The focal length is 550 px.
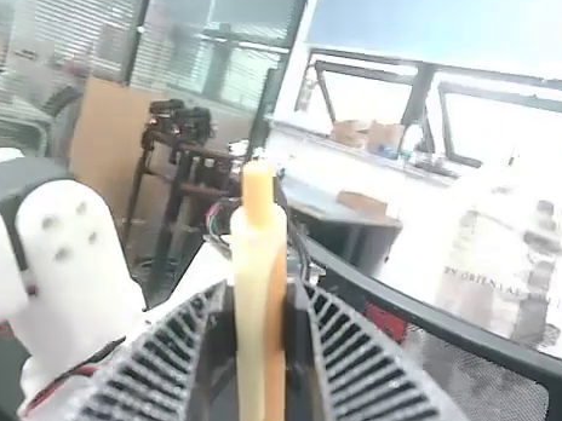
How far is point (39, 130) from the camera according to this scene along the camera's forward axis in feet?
7.14

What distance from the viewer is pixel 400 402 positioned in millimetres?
90

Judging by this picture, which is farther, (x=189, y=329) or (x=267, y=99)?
(x=267, y=99)

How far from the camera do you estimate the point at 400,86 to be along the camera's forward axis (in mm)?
2201

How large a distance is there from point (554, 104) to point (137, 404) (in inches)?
75.90

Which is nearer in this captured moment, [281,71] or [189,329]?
[189,329]

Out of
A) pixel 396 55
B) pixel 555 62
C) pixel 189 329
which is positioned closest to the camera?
pixel 189 329

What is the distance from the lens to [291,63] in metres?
2.68

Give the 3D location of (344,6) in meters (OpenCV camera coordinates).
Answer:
(0.287, -0.919, 2.471)

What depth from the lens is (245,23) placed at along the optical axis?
2584 mm

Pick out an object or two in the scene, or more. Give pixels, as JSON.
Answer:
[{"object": "pen", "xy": [258, 238]}]

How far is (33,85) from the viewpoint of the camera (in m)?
2.14

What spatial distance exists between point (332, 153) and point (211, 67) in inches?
27.75

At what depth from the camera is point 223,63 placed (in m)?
2.57

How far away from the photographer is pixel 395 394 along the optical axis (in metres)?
0.09

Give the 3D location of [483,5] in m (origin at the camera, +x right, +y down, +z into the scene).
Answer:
(0.736, -0.745, 1.977)

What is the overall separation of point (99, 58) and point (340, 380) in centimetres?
237.0

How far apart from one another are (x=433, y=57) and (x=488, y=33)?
9.00 inches
